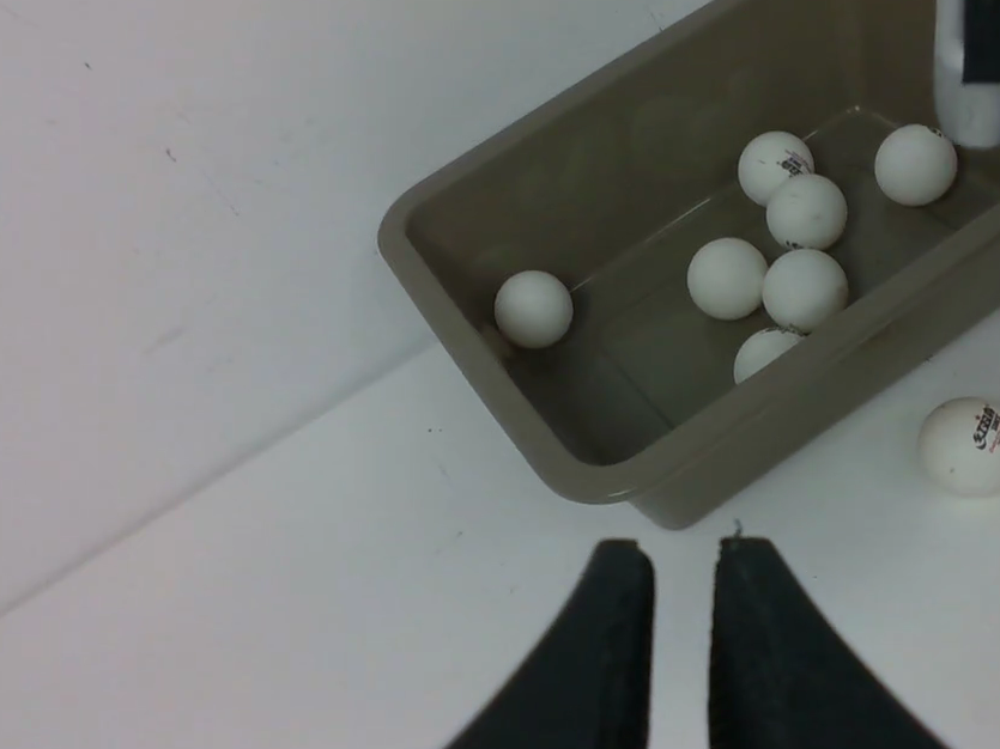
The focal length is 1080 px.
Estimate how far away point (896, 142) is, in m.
0.536
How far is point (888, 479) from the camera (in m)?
0.460
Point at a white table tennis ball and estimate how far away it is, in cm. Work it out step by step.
Pixel: (970, 436)
Edge pixels: (971, 399), (971, 497)
Span in pixels = 497 - 399 = 98 px
Real span ≈ 3.8 cm
Distance from the camera = focal length × real span / span in pixels = 1080 × 3.8 / 98 = 41.9 cm
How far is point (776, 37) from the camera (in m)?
0.573
